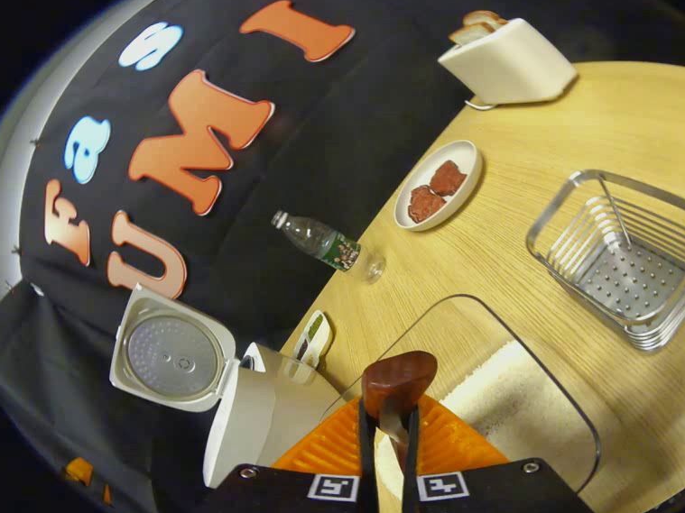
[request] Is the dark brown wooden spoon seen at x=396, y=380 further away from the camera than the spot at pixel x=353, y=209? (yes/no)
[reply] No.
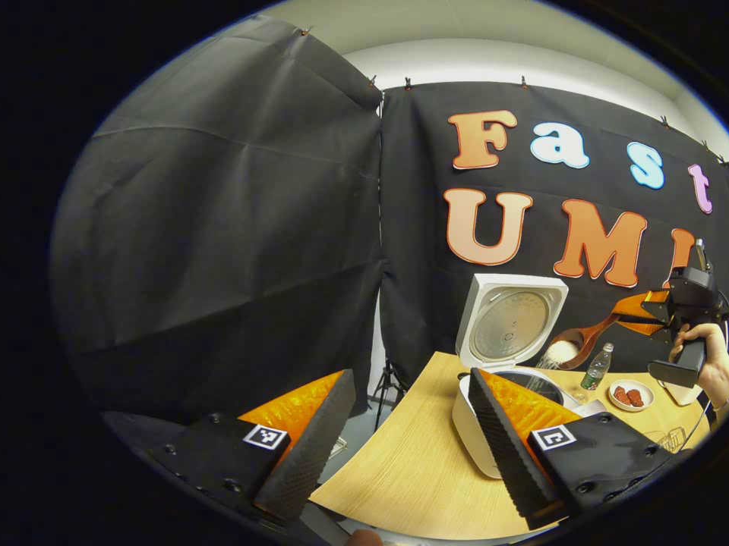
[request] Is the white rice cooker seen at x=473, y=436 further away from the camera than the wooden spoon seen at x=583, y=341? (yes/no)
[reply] Yes.
